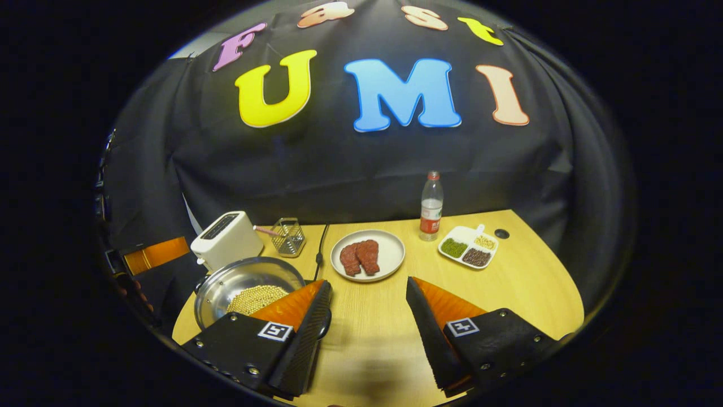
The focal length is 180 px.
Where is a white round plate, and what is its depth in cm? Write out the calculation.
Location: (390, 258)
Edge pixels: (331, 261), (404, 249)
Size in pixels = sqrt((404 - 331)^2 + (261 - 249)^2) = 74 px
Real size: about 21.0 cm
Distance = focal length * real size / size in pixels = 180 * 21.0 / 74 = 51.1 cm
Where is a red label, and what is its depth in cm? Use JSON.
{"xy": [430, 225], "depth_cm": 49.8}
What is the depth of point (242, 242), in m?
0.44
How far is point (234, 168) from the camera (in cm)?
56.2
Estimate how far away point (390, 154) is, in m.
0.55
